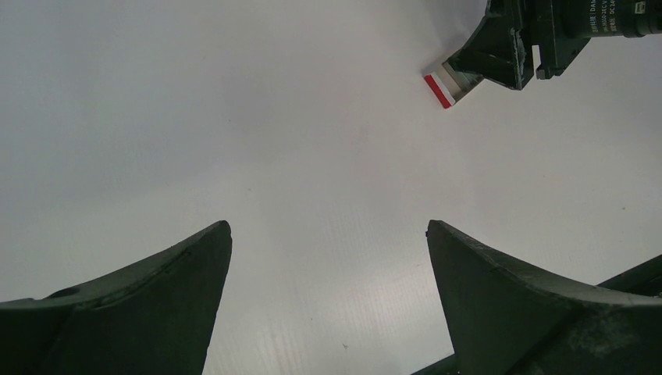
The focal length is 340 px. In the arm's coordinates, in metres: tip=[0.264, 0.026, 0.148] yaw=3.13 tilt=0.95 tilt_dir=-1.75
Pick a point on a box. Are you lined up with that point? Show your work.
Box: pixel (441, 87)
Where the gripper would land if lowered straight down: (293, 218)
Offset right in the image ≈ 0.139 m
Offset up in the image ≈ 0.123 m
Image right, in the arm's axes = (cos(yaw), sin(yaw)) = (cos(3.13), sin(3.13)) = (-1.000, 0.012)
Image up, in the arm's axes = (-sin(yaw), cos(yaw)) = (-0.012, -1.000)
Move = offset right × image right + offset up × image up = 0.139 × (-1.000, 0.012) + 0.123 × (-0.012, -1.000) = (-0.140, -0.121) m
New position = tip + move = (0.264, 0.026) + (-0.140, -0.121) = (0.124, -0.095) m
Distance to move = √((-0.140)² + (-0.121)²) = 0.185 m
Lined up (within 0.02 m)? 0.185 ≥ 0.02, so no
